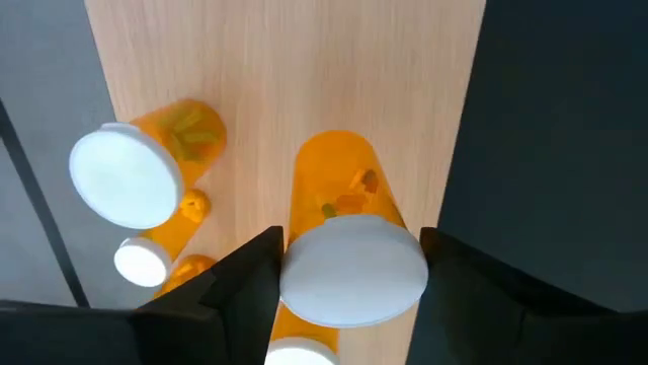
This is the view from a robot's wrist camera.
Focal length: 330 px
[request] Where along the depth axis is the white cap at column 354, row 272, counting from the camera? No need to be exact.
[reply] approximately 9 cm
